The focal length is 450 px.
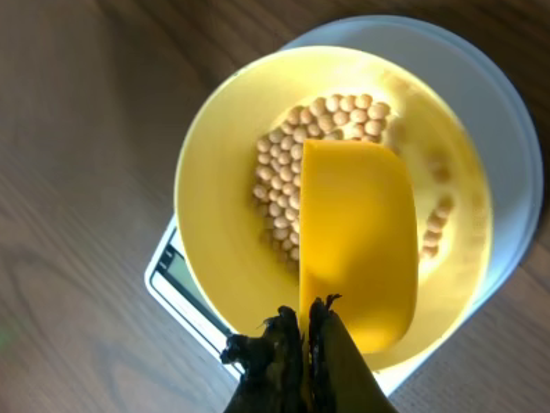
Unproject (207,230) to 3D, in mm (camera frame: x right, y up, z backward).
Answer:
(-29, -10, -196)

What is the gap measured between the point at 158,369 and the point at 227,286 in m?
0.166

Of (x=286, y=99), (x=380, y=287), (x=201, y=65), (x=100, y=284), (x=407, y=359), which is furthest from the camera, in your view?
(x=100, y=284)

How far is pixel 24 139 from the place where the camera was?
0.339m

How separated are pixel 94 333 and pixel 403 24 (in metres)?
0.303

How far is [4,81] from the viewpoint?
0.338 meters

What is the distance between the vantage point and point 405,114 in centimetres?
17.3

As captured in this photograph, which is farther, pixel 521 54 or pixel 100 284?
pixel 100 284

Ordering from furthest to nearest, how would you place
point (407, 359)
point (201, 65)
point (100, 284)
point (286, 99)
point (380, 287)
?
point (100, 284), point (201, 65), point (286, 99), point (407, 359), point (380, 287)

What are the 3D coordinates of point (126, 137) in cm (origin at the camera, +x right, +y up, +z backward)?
(-9.7, 4.5, -29.8)

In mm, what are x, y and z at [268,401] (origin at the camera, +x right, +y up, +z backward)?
(-1, -28, -66)

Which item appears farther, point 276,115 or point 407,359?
point 276,115

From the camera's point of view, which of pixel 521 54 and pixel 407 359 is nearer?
pixel 407 359

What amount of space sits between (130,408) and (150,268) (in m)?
0.128

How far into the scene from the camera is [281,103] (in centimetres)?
18.9

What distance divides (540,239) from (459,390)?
9.1 centimetres

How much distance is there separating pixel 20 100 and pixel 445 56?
0.994 feet

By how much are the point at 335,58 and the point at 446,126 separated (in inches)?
1.74

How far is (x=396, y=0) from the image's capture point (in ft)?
0.694

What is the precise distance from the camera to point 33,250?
14.09 inches

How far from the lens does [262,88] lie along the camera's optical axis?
0.174m

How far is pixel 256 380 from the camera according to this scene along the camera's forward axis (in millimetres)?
72

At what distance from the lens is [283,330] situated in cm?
9.0
